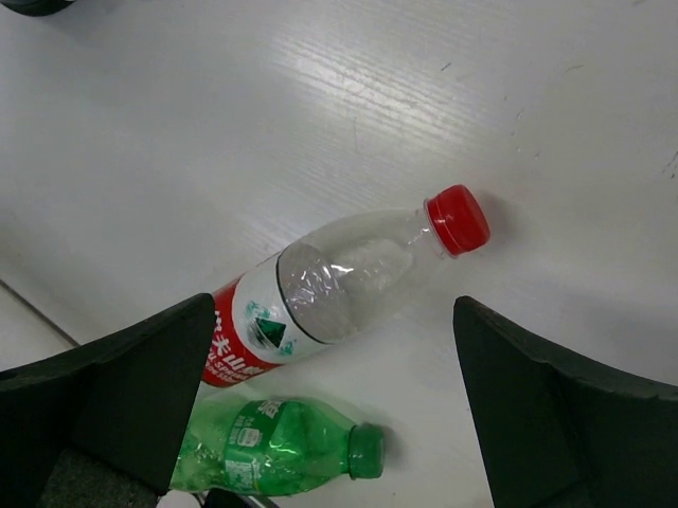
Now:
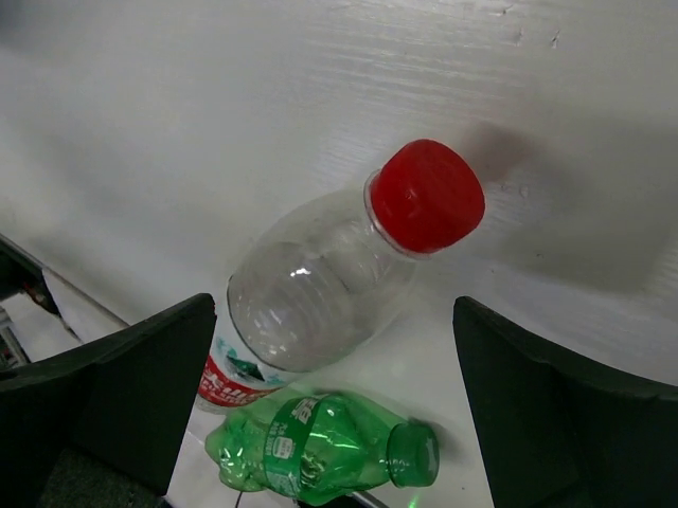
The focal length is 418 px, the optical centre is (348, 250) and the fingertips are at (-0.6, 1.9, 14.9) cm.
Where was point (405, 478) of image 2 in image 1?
[359, 471]
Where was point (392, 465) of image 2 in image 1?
[351, 458]
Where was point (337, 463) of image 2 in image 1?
[300, 453]
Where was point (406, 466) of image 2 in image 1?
[362, 460]
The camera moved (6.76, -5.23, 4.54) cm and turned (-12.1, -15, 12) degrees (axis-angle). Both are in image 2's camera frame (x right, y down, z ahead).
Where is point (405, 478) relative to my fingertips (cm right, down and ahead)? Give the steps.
Same point in image 1: (359, 471)
Lens distortion: small
Corrected for the turn = (359, 471) rotated by (12.1, 15, -12) degrees = (502, 359)
Disparity in y = 359 - 478 = -119 px
Pixels from centre = 359 - 250 = 109 px
Depth = (focal length × move down - pixels from centre × move ahead) / disparity = (418 × (-5.23) - 109 × 4.54) / (-119) = (-2186.14 - 494.86) / (-119) = -2681 / (-119) = 22.5 cm
Right of the camera = (x - centre x) × depth / focal length = (405 - 348) × 22.5 / 418 = 3.1 cm
Down from the camera = (y - centre y) × depth / focal length = (478 - 250) × 22.5 / 418 = 12.3 cm
From the fingertips = (right, down, depth) - fingertips = (3.1, 12.3, 22.5) - (-0.6, 1.9, 14.9) = (3.7, 10.4, 7.6) cm
Would the fingertips close on that exact spot? no
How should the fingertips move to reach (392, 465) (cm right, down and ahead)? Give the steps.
Same point in image 1: (351, 458)
Lens distortion: small
Corrected for the turn = (351, 458) rotated by (12.1, 15, -12) degrees = (492, 348)
Disparity in y = 348 - 465 = -117 px
Pixels from centre = 348 - 250 = 98 px
Depth = (focal length × move down - pixels from centre × move ahead) / disparity = (418 × (-5.23) - 98 × 4.54) / (-117) = (-2186.14 - 444.92) / (-117) = -2631.06 / (-117) = 22.5 cm
Right of the camera = (x - centre x) × depth / focal length = (392 - 348) × 22.5 / 418 = 2.4 cm
Down from the camera = (y - centre y) × depth / focal length = (465 - 250) × 22.5 / 418 = 11.6 cm
From the fingertips = (right, down, depth) - fingertips = (2.4, 11.6, 22.5) - (-0.6, 1.9, 14.9) = (3.0, 9.7, 7.6) cm
Would the fingertips close on that exact spot? no
